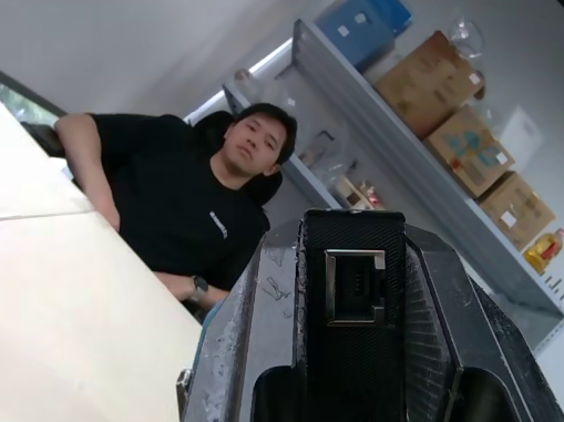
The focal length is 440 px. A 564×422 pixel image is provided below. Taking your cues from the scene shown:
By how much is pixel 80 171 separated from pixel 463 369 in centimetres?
103.8

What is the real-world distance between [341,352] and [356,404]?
0.01 metres

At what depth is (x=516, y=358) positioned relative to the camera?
0.06 metres

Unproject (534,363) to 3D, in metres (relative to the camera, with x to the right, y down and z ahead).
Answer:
(0.037, 0.022, 0.062)

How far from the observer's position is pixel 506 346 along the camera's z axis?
6.3 centimetres

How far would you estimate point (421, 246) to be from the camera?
0.275 feet

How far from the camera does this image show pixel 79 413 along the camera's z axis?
1.045 ft

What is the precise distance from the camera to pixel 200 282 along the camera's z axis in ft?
3.77

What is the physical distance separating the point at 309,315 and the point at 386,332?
0.01 m

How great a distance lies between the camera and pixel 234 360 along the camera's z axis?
2.46 inches

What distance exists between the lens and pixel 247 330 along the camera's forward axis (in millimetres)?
67

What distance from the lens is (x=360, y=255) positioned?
0.287 ft

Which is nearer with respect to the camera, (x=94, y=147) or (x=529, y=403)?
(x=529, y=403)

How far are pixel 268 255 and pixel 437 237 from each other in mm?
35

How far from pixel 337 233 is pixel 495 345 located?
1.45 inches

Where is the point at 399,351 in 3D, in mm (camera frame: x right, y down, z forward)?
(23, 28, 85)

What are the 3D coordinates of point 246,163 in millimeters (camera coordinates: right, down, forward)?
(-101, -137, 1268)

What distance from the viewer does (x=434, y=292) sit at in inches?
2.77
